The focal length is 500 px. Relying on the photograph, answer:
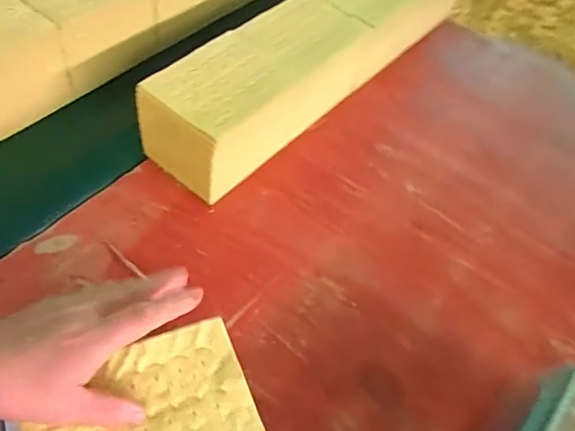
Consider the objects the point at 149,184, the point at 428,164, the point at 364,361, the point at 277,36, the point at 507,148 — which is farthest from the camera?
the point at 507,148

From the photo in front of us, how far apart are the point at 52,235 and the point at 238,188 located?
0.236m

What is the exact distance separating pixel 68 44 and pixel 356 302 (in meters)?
0.464

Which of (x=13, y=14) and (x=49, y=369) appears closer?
(x=49, y=369)

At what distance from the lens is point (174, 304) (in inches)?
13.26

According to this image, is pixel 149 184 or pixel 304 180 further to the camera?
pixel 304 180

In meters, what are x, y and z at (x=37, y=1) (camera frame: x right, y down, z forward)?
(-0.302, -0.259, 0.567)

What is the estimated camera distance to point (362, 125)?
74.5 cm

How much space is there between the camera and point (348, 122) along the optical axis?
750 mm

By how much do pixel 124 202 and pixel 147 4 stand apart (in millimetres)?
301

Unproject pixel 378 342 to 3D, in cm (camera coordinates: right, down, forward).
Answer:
(9.0, 13.4, 55.0)

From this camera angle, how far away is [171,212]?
590 millimetres

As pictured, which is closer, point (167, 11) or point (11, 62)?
point (11, 62)

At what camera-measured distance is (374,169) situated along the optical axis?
0.709m

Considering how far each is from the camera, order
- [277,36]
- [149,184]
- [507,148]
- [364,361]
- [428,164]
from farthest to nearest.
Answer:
[507,148] > [428,164] > [277,36] > [149,184] > [364,361]

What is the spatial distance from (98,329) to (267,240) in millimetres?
309

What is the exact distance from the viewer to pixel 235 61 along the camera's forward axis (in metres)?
0.602

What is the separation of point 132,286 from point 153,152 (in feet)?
0.907

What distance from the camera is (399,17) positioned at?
779 millimetres

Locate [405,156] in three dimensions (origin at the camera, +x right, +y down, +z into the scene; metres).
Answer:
(0.151, -0.078, 0.729)

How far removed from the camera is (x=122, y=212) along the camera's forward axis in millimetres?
569

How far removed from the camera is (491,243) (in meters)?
0.677

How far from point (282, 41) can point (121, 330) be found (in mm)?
468
